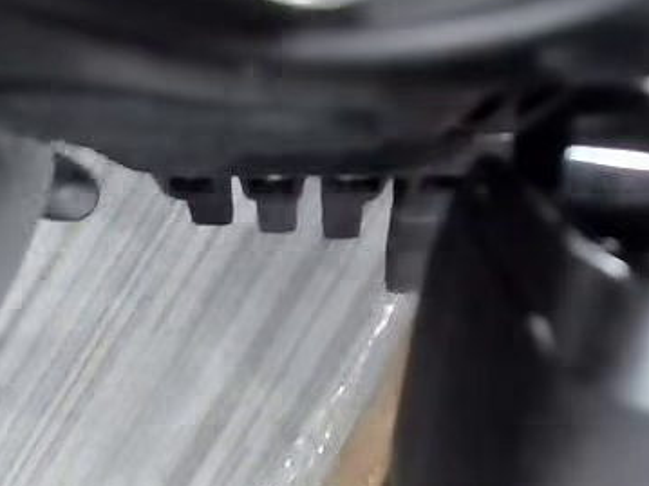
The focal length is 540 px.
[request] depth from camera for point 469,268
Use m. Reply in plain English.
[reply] In this image, the depth of point 469,268 is roughly 0.056 meters.
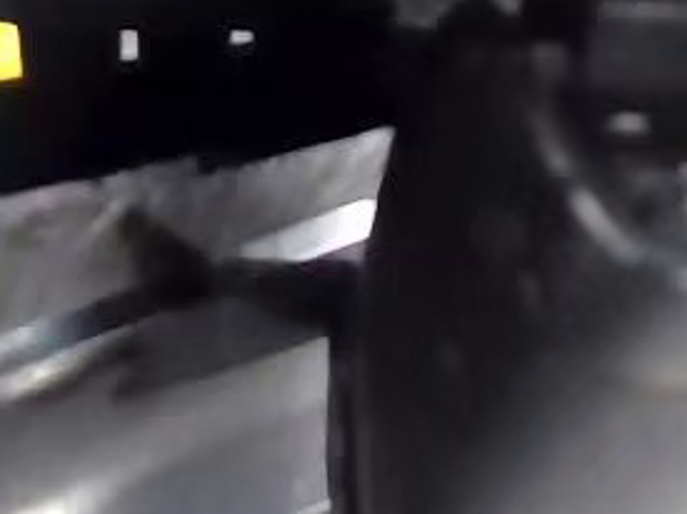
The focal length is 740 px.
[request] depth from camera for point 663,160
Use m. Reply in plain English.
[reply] In this image, the depth of point 663,160 is roughly 0.052 meters.
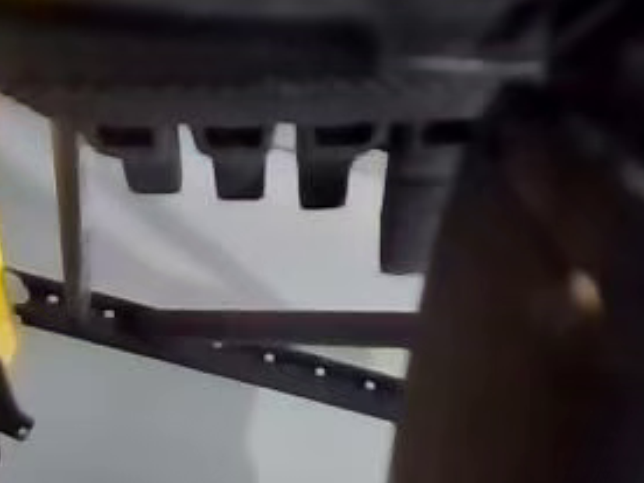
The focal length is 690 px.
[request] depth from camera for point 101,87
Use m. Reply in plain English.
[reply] In this image, the depth of point 101,87 is roughly 0.062 meters.
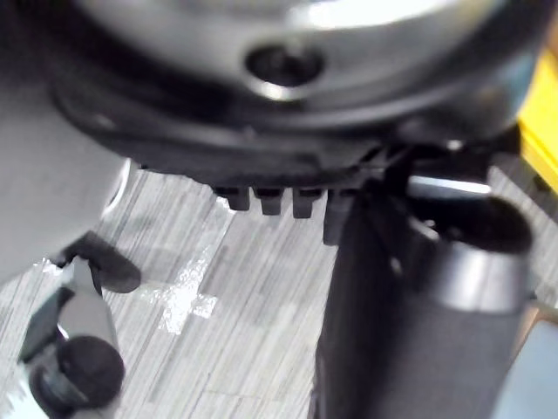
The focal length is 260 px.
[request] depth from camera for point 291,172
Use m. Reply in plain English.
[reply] In this image, the depth of point 291,172 is roughly 0.066 meters.
